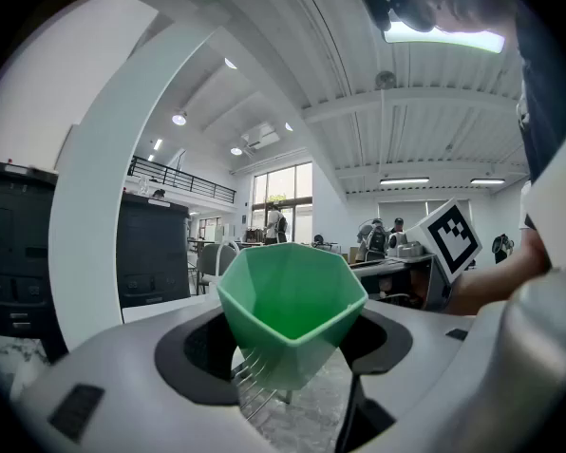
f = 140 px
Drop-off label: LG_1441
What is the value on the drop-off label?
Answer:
LG_1441
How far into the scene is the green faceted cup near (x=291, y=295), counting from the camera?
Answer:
Around 0.4 ft.
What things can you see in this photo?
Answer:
I can see a green cup-like object, a gripper, dark cabinets, a black and white marker, a tall window, a railing, ceiling lights, a chair, desks and some people.
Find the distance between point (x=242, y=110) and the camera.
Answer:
Around 12.9 ft.
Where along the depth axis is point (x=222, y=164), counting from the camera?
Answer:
Around 21.0 ft.
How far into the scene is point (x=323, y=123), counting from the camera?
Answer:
Around 6.1 ft.
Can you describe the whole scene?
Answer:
A wide-angle view shows a gripper with a green, angular cup-like object in front of it, inside a bright room with white walls and a high ceiling. Dark cabinets stand on the left, a few people are in the background near a tall window and desks, and someone's arm is visible on the right beside a black and white square marker.
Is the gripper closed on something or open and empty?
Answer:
The gripper looks closed around a green, angular cup-like object.
